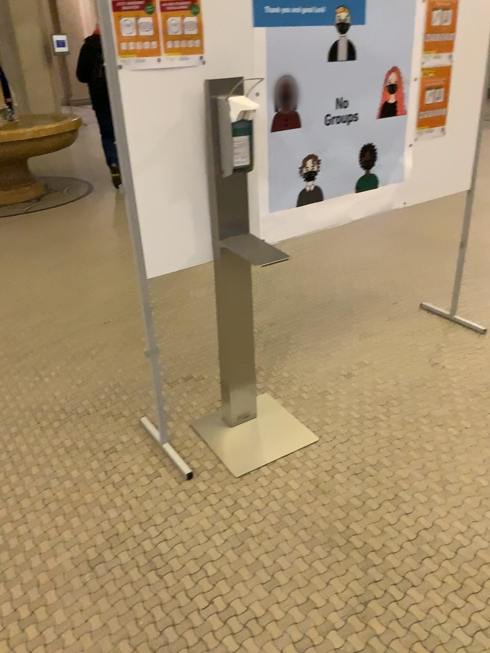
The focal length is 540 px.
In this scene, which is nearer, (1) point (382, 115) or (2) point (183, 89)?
(2) point (183, 89)

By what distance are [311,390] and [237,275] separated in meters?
0.77

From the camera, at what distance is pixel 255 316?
3.25m

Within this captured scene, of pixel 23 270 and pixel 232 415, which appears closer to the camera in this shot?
pixel 232 415

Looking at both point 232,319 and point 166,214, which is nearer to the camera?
point 166,214

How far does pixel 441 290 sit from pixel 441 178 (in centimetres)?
103

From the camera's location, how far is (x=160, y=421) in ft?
7.48

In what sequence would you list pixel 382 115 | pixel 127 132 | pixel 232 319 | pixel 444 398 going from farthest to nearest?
pixel 444 398, pixel 382 115, pixel 232 319, pixel 127 132

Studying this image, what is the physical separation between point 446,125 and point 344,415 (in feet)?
4.68

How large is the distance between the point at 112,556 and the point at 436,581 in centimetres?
100

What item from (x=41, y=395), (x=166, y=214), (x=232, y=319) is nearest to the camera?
(x=166, y=214)

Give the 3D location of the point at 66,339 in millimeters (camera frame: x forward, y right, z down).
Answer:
(3082, -1011, 113)

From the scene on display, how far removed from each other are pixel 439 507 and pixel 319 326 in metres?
1.40

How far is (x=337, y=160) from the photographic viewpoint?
219 cm

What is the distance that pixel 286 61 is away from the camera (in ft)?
6.20

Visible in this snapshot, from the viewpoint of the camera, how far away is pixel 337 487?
1.96m

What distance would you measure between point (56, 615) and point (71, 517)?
0.36 m

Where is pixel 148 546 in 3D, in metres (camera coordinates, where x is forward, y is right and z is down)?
(1.76, -0.31, 0.74)

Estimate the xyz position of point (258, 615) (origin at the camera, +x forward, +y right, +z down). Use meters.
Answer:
(1.53, 0.04, 0.83)

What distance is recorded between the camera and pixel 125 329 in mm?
3164

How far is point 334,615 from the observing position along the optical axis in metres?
1.52

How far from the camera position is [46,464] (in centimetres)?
213

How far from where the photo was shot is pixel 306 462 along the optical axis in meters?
2.09
